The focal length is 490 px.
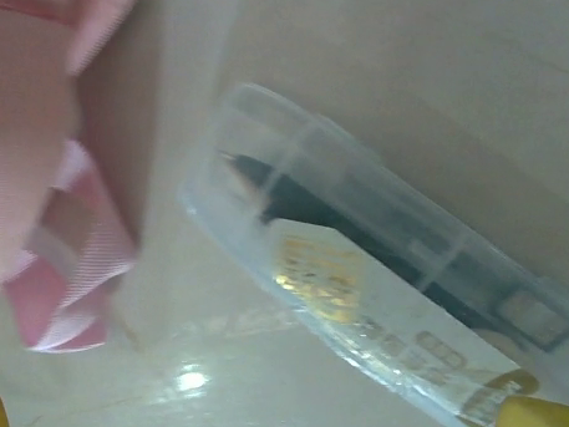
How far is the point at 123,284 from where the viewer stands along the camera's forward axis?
0.17 meters

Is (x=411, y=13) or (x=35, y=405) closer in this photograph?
(x=411, y=13)

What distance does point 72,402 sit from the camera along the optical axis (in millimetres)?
197

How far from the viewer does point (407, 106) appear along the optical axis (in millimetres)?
122

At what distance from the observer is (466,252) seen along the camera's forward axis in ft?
0.42

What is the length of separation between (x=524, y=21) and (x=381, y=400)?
10.7cm

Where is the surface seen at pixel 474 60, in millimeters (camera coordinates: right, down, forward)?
(42, -34, 115)

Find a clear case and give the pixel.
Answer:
[409,308]

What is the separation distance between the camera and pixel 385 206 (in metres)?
0.13

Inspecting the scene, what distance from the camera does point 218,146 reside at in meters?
0.14

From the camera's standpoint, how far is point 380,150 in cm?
12.7

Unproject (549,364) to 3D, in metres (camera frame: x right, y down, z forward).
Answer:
(0.067, 0.038, 0.126)

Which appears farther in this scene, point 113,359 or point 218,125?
point 113,359

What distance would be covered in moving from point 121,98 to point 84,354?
0.338ft

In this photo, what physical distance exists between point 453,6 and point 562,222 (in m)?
0.06

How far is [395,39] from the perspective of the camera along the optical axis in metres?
0.12

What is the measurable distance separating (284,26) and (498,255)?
0.256 ft

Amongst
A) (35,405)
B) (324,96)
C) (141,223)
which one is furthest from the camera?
(35,405)
